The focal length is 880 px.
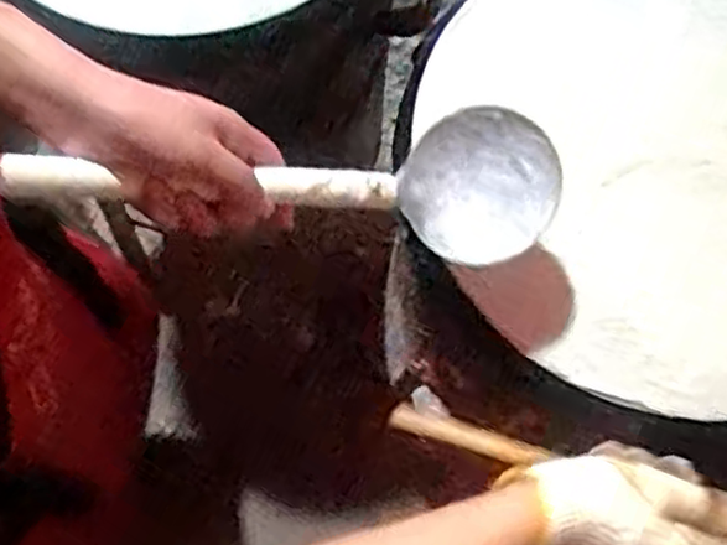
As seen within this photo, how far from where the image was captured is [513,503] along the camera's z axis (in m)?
0.508

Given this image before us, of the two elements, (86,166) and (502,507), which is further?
(502,507)

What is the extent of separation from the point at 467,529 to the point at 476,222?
186 millimetres

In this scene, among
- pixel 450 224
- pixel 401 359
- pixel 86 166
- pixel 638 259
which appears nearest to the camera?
pixel 86 166

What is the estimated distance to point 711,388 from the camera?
59.2 cm

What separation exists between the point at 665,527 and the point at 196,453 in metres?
0.944

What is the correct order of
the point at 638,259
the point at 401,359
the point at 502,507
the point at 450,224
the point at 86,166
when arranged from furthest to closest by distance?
the point at 401,359, the point at 638,259, the point at 450,224, the point at 502,507, the point at 86,166

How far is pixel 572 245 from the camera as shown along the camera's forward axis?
2.008 feet

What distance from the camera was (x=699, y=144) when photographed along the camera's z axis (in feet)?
2.096

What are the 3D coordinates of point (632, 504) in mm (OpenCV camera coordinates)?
(156, 135, 516)

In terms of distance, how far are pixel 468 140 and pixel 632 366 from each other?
0.622 ft

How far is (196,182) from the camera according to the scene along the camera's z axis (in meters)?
0.457

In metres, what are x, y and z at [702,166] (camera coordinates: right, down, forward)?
(0.242, -0.076, 0.637)

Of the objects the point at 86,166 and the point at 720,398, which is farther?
the point at 720,398

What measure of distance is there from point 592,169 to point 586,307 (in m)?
0.098

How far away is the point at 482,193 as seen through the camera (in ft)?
1.826

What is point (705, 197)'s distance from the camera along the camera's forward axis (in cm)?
63.5

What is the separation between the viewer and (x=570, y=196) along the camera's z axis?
2.019 feet

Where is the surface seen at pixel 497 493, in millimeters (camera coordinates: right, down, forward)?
(77, 127, 508)

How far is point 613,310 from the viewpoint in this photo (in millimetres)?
607

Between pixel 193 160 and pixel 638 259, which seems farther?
pixel 638 259

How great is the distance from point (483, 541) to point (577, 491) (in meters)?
0.071

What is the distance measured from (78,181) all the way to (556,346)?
0.330m
